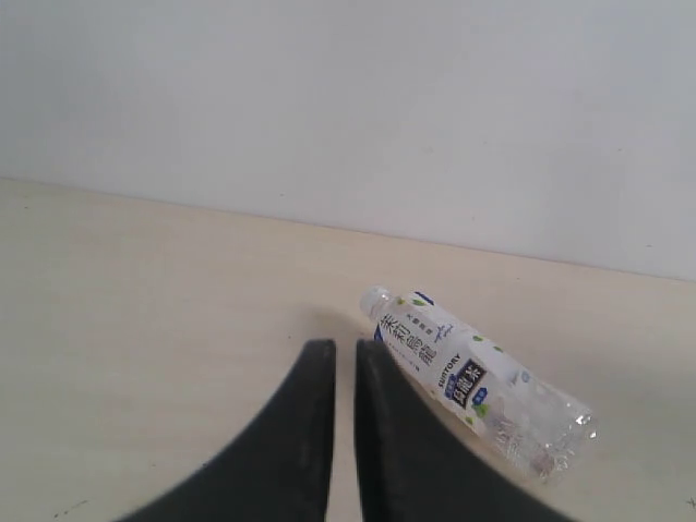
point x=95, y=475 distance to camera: 33.1 centimetres
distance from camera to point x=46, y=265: 51.5 centimetres
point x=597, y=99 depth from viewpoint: 62.4 centimetres
